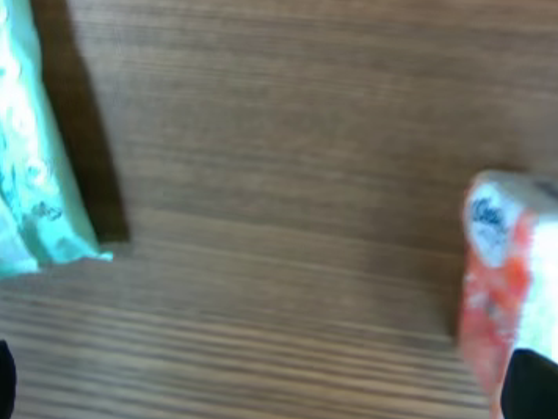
The real-world distance between the spot at column 237, row 146 and the spot at column 270, row 341 is approximately 8.4 centimeters.
The camera sees the spot at column 287, row 14 at a depth of 18.1 centimeters.
The spot at column 467, row 259 sits 19.1 centimeters from the camera.
The distance from the camera to the spot at column 144, row 124 is 19.8 centimeters.
Relative to the camera, the spot at column 318, row 140 sits at a depth of 19.2 centimeters.
